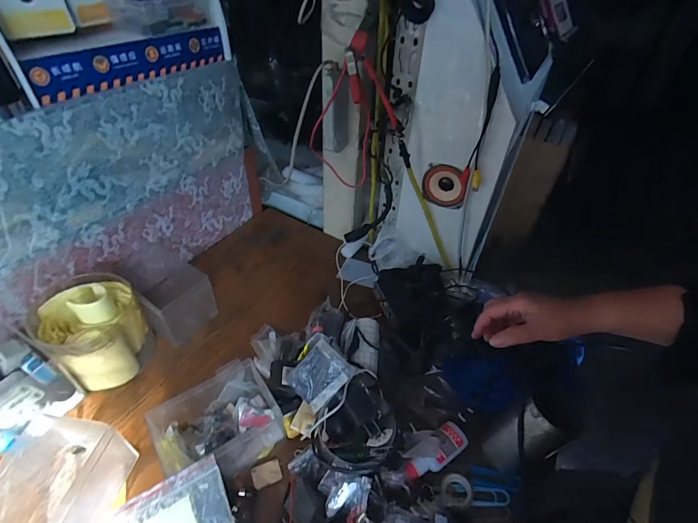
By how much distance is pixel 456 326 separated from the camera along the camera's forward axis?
514mm

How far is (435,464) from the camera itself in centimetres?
46.2

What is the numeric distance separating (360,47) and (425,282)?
0.37 m

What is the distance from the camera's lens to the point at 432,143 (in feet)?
3.77

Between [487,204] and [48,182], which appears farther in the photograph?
[487,204]

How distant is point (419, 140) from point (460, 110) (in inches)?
5.53

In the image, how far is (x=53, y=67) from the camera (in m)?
0.45

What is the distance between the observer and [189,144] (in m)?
0.64

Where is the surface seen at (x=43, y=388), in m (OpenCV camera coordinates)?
(-0.392, 0.163, 0.466)

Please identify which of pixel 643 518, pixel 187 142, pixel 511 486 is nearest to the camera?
pixel 643 518

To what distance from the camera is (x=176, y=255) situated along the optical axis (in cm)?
69.5

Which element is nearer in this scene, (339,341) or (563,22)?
(339,341)

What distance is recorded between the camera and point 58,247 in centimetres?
51.2

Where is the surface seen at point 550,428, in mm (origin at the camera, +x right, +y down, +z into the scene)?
(219, 182, 395)

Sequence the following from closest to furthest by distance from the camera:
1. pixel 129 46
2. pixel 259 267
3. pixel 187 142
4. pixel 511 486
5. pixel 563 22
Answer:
1. pixel 511 486
2. pixel 129 46
3. pixel 187 142
4. pixel 259 267
5. pixel 563 22

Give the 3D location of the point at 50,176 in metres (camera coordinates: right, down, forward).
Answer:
(-0.390, -0.111, 0.474)

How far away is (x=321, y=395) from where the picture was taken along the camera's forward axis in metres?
0.49

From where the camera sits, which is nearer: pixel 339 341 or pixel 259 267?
pixel 339 341

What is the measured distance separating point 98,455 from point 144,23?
1.922 feet

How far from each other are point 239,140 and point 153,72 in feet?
0.65

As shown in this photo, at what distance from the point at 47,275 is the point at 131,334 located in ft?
0.45

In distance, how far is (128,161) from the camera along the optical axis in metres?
0.55

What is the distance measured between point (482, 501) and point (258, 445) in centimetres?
28.4
